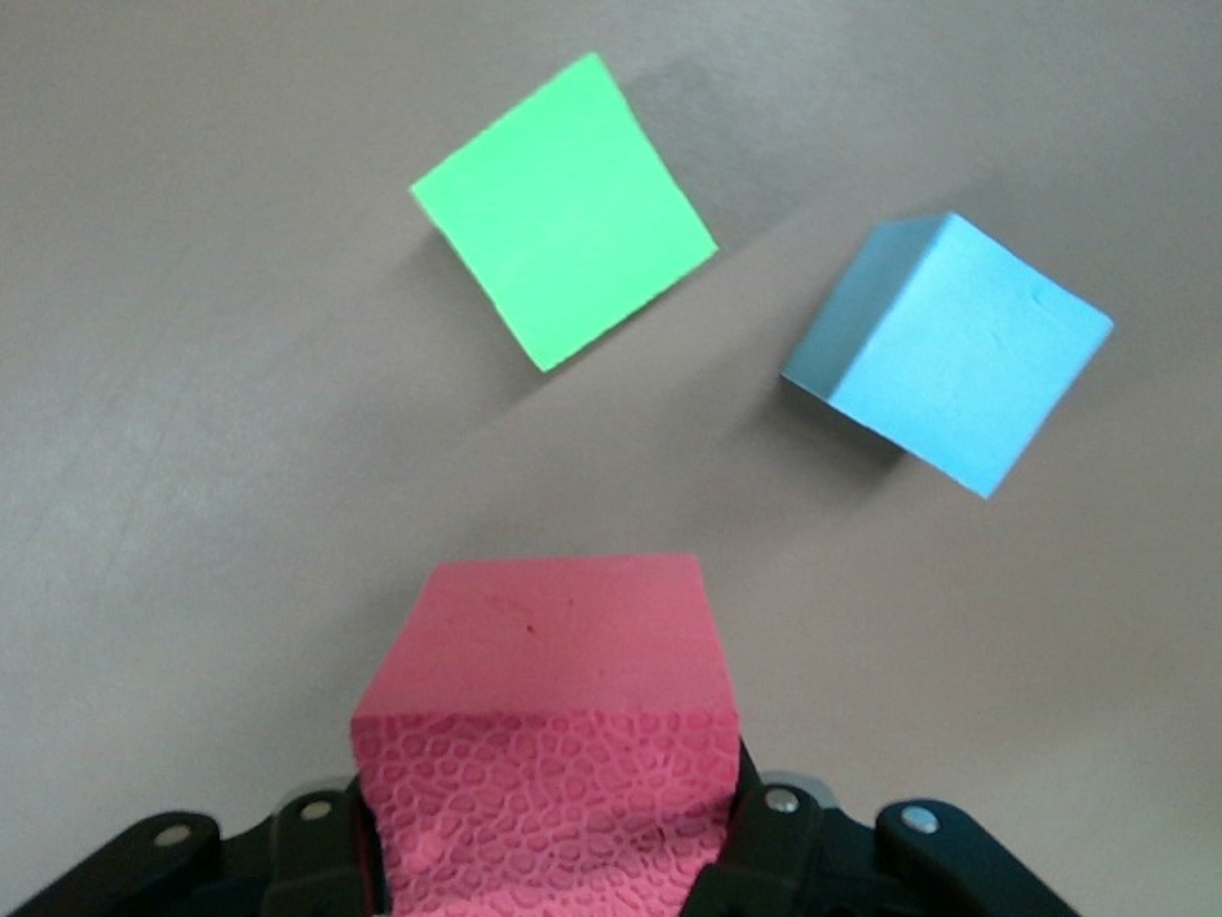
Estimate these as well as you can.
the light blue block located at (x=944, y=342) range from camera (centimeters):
21.5
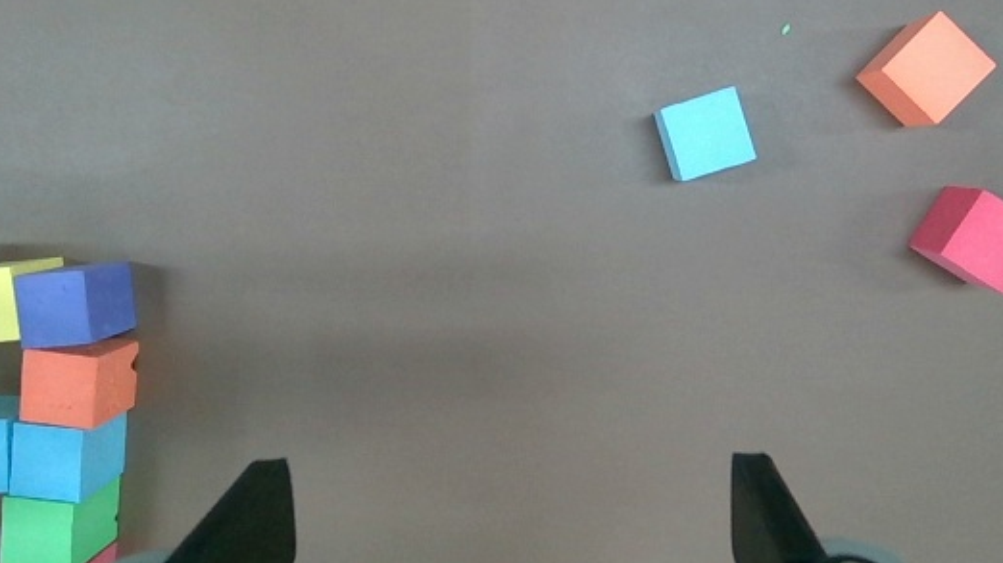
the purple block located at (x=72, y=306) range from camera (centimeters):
58.9
